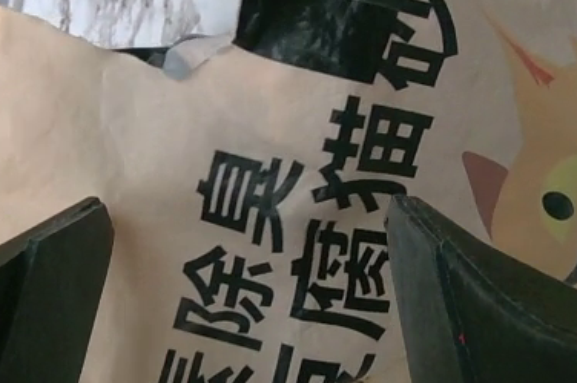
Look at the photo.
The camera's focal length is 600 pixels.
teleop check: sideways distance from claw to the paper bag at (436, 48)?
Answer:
Right: 4.8 centimetres
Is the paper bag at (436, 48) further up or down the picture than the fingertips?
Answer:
Up
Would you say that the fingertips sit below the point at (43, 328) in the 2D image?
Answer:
No
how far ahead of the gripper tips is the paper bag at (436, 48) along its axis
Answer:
Approx. 3.2 centimetres
